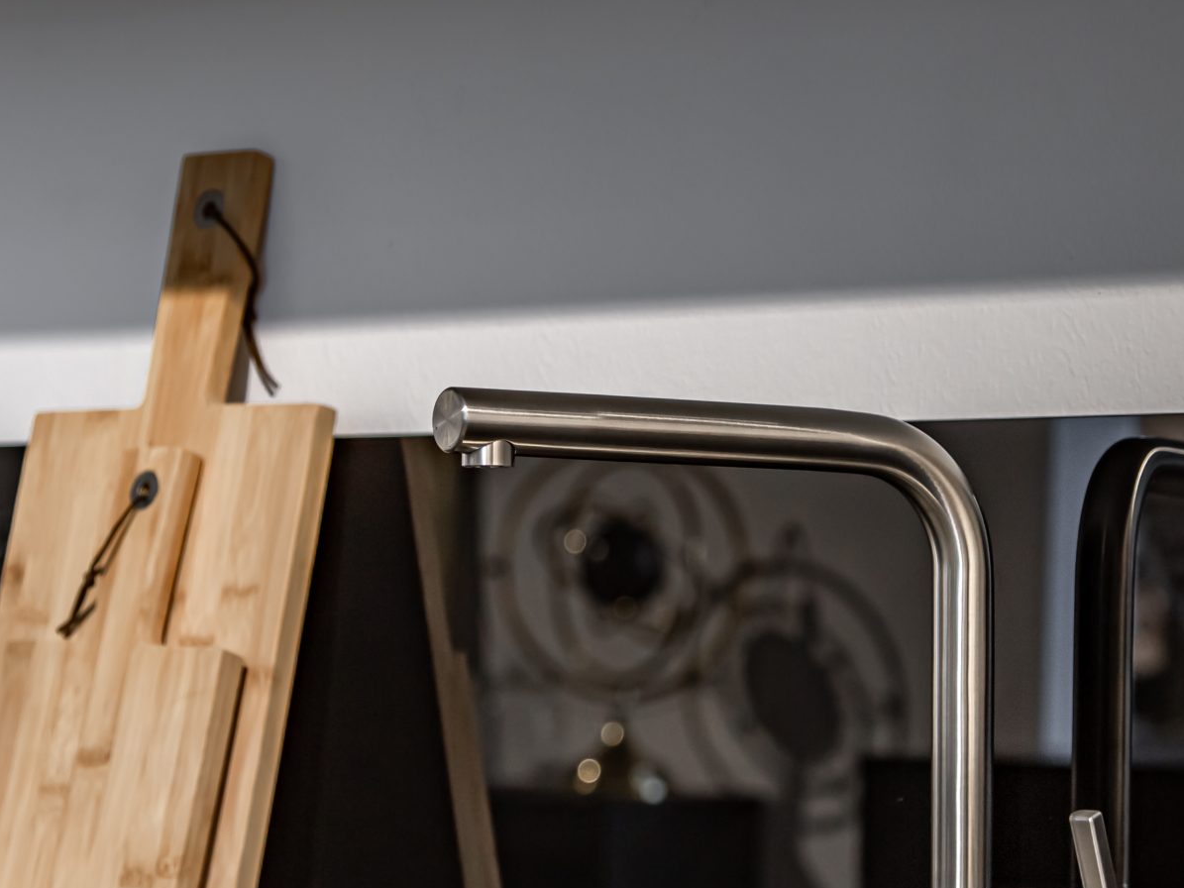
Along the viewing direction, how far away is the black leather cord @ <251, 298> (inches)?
approx. 76 in
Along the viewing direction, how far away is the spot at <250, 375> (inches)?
approx. 76 in
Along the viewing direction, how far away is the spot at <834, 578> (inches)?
approx. 70 in
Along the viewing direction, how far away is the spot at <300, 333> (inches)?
approx. 76 in
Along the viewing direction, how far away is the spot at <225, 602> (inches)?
approx. 74 in
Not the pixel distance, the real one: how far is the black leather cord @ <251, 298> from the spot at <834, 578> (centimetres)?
approx. 34 cm
